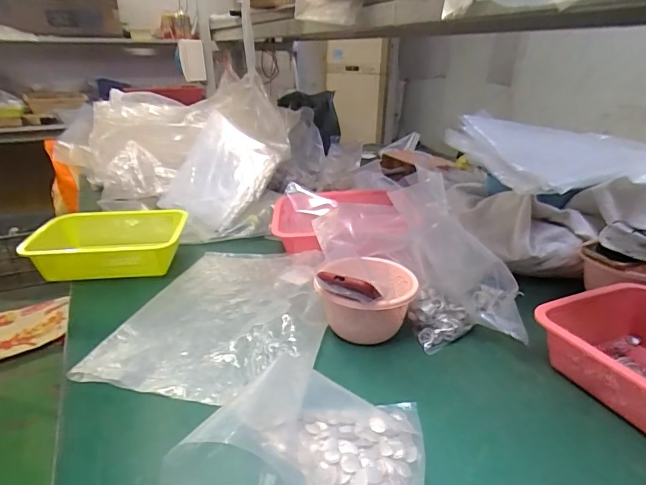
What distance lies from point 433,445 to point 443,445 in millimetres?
11

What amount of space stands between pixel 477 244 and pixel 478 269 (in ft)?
0.709

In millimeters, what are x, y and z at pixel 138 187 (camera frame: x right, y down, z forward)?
(-442, -131, 1051)

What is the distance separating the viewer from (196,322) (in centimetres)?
68.7

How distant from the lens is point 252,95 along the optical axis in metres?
1.114

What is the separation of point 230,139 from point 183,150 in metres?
0.174

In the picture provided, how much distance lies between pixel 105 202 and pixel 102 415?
0.688 meters

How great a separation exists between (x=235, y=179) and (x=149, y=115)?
0.438 metres

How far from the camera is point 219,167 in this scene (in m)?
0.993

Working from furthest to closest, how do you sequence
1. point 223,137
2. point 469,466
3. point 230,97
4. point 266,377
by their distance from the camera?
point 230,97 → point 223,137 → point 266,377 → point 469,466

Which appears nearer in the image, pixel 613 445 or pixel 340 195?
pixel 613 445

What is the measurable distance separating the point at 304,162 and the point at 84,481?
93.9 centimetres

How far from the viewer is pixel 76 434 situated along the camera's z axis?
1.597 feet

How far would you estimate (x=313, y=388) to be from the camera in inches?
21.02

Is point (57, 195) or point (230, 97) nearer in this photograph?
point (230, 97)

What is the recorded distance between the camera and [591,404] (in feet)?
1.763

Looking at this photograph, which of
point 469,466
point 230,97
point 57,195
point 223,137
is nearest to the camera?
point 469,466

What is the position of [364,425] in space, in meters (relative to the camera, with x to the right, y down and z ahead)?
(0.045, 0.199, 0.476)

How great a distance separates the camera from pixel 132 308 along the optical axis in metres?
0.730

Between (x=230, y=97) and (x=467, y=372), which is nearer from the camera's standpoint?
(x=467, y=372)

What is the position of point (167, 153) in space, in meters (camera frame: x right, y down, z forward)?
(-0.405, -0.232, 1.142)

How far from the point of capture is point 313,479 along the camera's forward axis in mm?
420

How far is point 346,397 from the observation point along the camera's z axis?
51.3 centimetres
